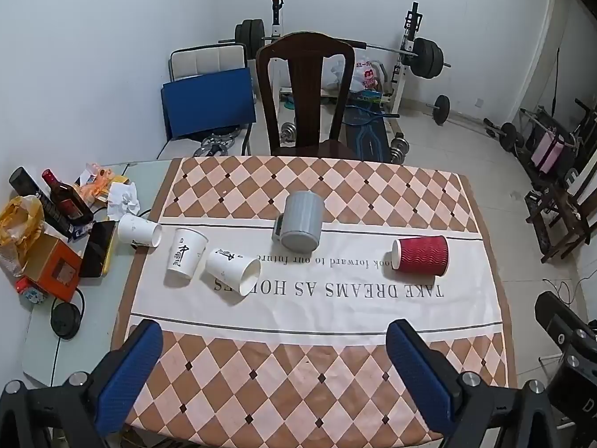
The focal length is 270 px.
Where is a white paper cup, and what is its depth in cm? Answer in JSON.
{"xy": [239, 272], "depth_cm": 45.5}
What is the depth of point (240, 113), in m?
1.207
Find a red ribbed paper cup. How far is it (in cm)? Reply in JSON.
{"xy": [424, 255], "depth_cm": 45.7}
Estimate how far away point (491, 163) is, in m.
1.724
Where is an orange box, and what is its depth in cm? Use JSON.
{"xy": [53, 263], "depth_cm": 43.4}
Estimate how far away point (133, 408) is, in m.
0.380
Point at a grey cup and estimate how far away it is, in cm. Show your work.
Position in the image: (298, 226)
Endpoints: (293, 251), (305, 191)
Size in the image = √((305 - 293)² + (251 - 191)²) = 61 px
Real size ≈ 11.9 cm
Depth = focal length · real size / size in the image = 270 · 11.9 / 61 = 52.7 cm
